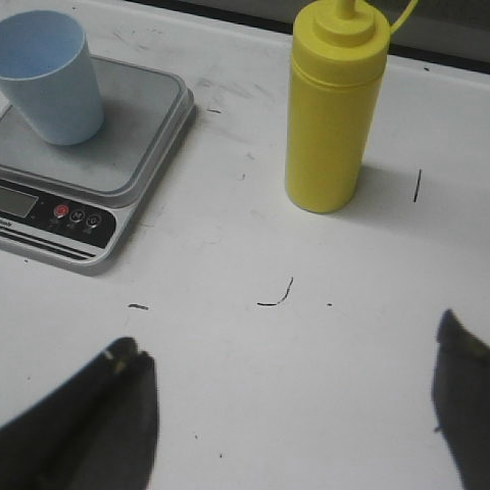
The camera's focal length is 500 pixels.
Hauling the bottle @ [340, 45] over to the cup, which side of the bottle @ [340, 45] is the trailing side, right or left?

Right.

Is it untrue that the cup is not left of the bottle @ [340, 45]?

Yes.

